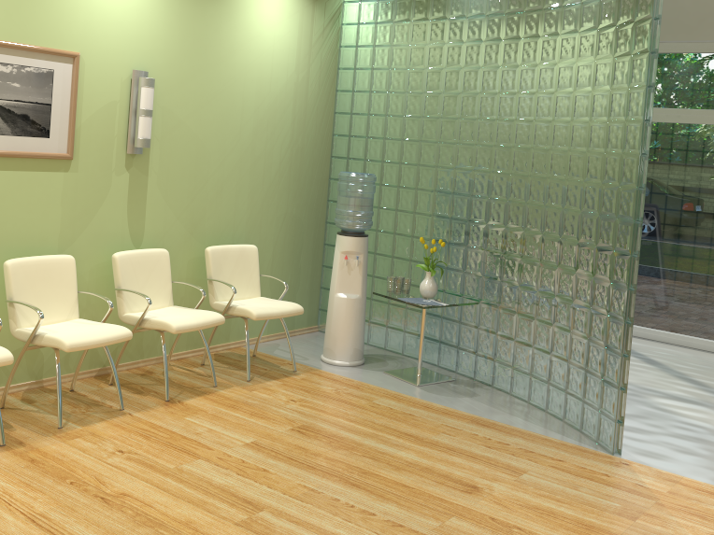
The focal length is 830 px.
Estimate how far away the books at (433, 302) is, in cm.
609.3
